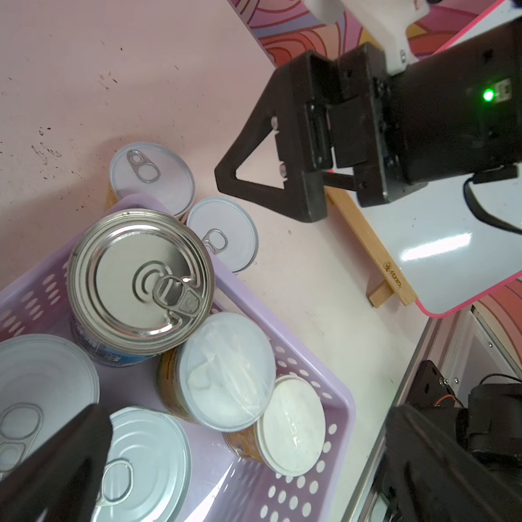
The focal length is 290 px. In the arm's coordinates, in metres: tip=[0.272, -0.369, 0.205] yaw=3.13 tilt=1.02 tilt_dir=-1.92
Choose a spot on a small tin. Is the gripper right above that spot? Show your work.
Small tin: pixel (139, 279)
Spot straight below the gripper: (157, 417)
Error right in the picture ≈ -0.030 m
Error up in the picture ≈ 0.070 m
Picture right, in the arm's axes = (cos(yaw), sin(yaw)) = (cos(3.13), sin(3.13)) = (-1.000, 0.012)
Picture up, in the arm's axes = (-sin(yaw), cos(yaw)) = (-0.012, -1.000)
Move = error right × picture right + error up × picture up = -0.030 × (-1.000, 0.012) + 0.070 × (-0.012, -1.000) = (0.029, -0.070) m
Target = tip + move = (0.272, -0.369) + (0.029, -0.070) = (0.301, -0.439) m
Distance to move = √(0.029² + (-0.070)²) = 0.076 m
Lined up (within 0.02 m)? 0.076 ≥ 0.02, so no
